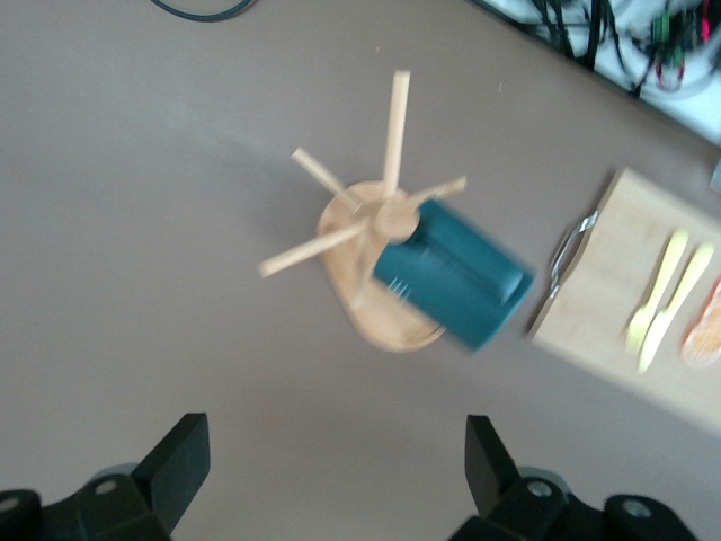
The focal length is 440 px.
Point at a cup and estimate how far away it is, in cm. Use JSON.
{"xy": [451, 289], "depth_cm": 29.6}
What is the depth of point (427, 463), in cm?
59.2
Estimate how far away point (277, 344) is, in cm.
55.1
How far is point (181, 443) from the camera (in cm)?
12.8
